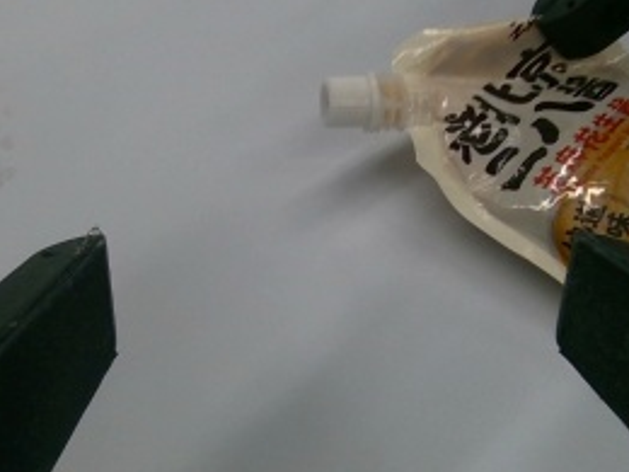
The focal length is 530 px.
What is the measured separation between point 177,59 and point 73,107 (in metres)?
0.056

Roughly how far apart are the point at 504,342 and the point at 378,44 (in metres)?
0.159

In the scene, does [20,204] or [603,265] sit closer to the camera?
[603,265]

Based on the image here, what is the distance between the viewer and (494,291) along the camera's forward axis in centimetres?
17.2

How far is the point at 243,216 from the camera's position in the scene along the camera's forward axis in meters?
0.194

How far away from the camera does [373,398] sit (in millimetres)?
152

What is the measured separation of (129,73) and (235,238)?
12.1cm

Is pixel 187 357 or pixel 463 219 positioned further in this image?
pixel 463 219

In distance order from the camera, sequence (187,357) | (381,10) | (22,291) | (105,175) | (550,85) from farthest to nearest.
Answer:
(381,10) → (105,175) → (550,85) → (187,357) → (22,291)

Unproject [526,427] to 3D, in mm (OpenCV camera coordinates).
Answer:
(57, 52, 146)

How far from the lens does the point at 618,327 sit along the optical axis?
0.254ft

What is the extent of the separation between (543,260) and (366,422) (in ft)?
0.246

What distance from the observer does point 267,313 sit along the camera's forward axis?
169 mm

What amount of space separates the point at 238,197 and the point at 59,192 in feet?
0.245

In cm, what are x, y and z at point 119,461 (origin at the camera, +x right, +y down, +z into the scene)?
(-5.4, 6.3, 14.3)

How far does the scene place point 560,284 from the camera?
0.173 m

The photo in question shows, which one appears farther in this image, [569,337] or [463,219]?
[463,219]

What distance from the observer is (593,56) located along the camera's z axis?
0.184 meters

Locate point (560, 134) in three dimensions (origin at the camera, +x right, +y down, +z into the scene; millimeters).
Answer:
(81, -34, 179)

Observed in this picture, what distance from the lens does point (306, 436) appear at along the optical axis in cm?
14.6

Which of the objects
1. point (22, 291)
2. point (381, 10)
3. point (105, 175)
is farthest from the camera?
point (381, 10)

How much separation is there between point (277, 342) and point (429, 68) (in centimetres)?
11.1

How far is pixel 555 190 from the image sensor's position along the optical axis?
173mm
